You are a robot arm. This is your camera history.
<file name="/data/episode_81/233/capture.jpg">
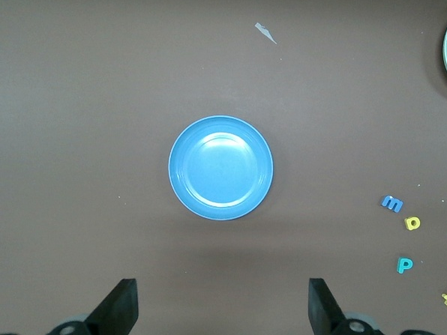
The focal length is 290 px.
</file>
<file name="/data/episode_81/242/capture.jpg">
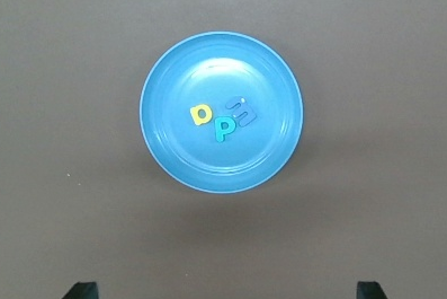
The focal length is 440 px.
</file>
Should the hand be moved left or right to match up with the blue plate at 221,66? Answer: left
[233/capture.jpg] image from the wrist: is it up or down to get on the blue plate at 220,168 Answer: up
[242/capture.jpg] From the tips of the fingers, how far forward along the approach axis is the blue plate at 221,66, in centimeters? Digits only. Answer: 38.6
